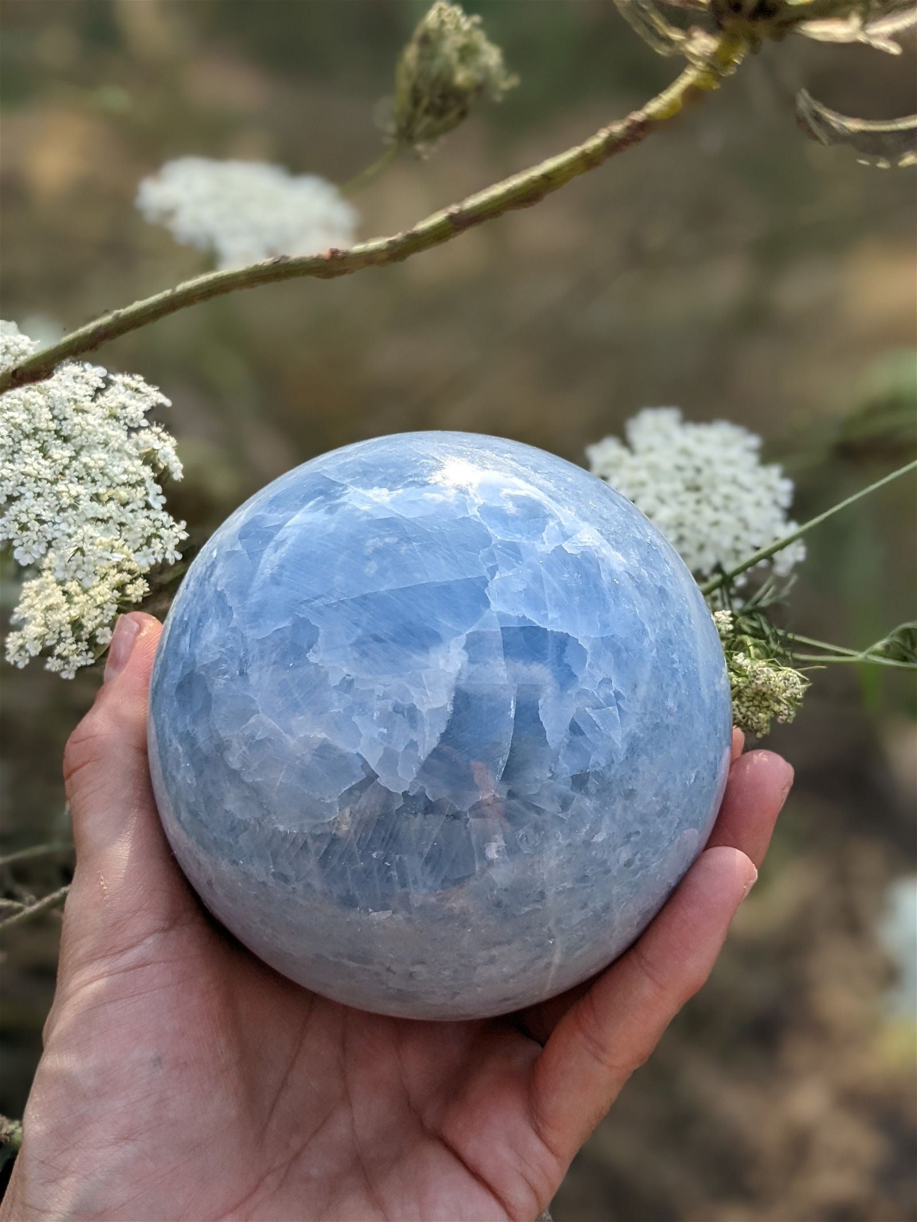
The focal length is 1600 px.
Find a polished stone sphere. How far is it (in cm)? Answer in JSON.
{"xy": [438, 726], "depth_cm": 27.7}
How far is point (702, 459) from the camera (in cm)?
36.6
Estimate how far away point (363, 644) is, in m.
0.280
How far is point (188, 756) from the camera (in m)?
0.292
